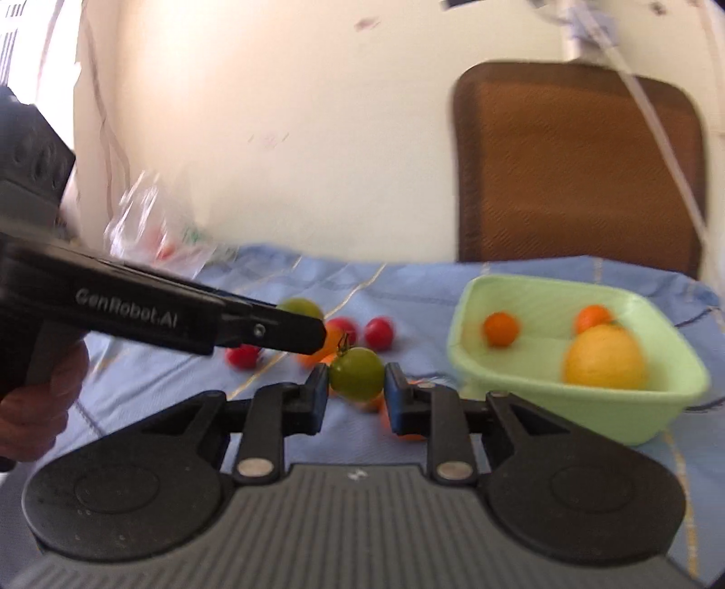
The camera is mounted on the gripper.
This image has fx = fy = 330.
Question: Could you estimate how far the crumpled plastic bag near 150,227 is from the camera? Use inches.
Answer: It's about 18.6 inches away.

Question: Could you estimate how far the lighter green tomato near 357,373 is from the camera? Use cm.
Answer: Close to 14.0 centimeters.

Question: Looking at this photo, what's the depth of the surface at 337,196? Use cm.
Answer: It's 51.8 centimeters away.

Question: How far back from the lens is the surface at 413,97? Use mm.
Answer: 412 millimeters, roughly.

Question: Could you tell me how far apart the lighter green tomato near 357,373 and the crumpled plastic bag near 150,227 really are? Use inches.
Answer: Roughly 19.4 inches.

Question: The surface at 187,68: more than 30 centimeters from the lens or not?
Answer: yes

